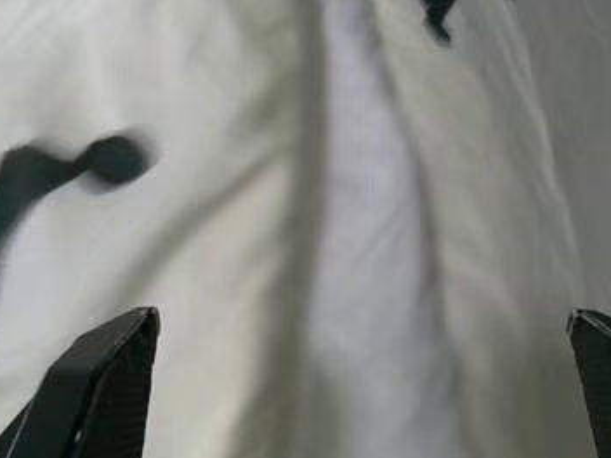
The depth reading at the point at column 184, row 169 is 19.3 cm.
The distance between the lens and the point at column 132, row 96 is 20.2 cm.
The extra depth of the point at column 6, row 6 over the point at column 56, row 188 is 3.5 cm.
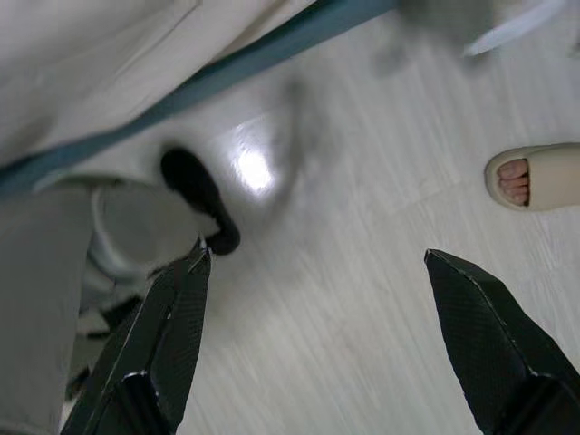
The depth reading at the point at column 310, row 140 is 58.2 cm.
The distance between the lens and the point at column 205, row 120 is 57.0 cm.
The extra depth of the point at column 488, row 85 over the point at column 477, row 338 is 48.9 cm.
